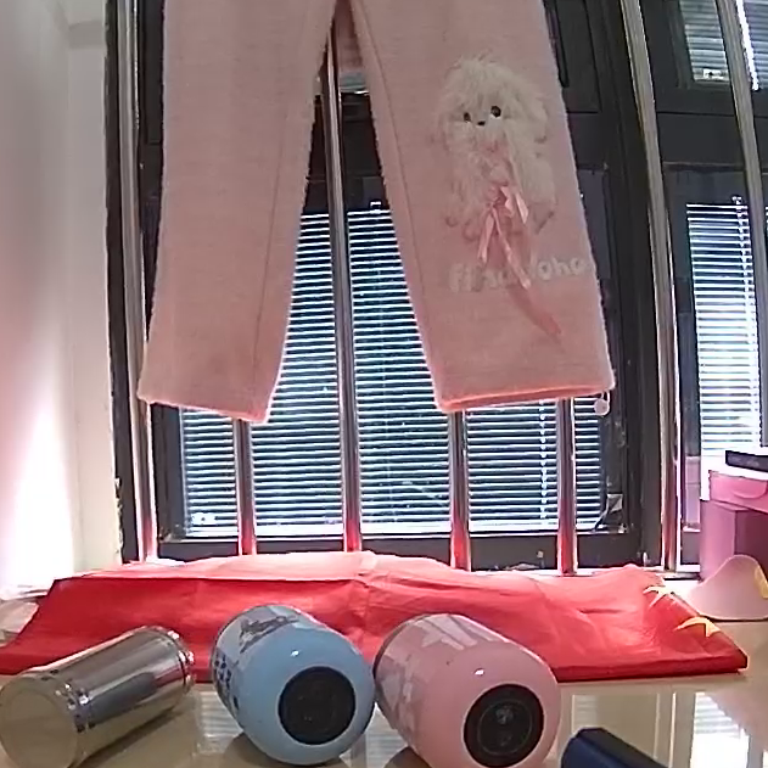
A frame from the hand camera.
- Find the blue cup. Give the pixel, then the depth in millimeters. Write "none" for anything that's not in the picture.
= [298, 699], 507mm
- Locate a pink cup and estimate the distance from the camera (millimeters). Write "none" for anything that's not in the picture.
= [471, 717], 449mm
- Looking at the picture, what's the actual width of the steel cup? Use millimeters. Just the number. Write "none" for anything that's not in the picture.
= 59
